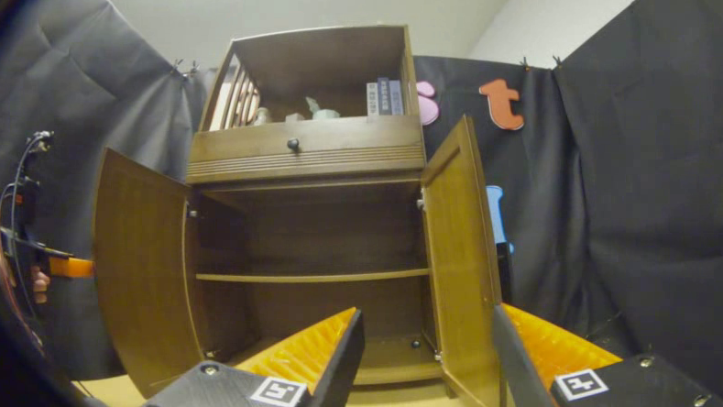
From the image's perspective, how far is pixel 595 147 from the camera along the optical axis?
2.947 feet

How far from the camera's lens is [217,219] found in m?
0.717

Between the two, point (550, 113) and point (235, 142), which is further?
point (550, 113)

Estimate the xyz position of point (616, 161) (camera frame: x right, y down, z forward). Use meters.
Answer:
(0.947, -0.171, 0.787)

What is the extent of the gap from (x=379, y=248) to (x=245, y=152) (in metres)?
0.516

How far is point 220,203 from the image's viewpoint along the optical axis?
0.736 m

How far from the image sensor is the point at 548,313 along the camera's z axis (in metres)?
0.873

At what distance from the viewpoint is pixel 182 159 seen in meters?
0.931

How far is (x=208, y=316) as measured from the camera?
585 millimetres

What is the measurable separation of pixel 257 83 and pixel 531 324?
1.176 meters

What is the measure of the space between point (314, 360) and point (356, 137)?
544 millimetres

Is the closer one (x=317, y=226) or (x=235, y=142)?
(x=235, y=142)

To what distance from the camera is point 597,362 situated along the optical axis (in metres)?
0.074

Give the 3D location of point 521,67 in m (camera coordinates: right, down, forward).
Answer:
(0.815, -0.824, 1.223)

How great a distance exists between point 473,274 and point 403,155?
1.081ft

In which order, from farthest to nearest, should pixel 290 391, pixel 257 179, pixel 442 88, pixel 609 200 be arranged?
pixel 442 88
pixel 609 200
pixel 257 179
pixel 290 391

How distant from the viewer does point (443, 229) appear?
0.471 meters

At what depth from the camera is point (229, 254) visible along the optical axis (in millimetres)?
758

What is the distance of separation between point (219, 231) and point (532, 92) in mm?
1430

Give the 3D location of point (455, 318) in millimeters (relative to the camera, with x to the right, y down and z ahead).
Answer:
(146, 219, 433)

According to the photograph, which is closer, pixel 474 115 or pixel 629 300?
pixel 629 300

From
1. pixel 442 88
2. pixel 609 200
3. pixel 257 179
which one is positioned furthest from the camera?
pixel 442 88

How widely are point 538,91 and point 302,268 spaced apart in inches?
53.02
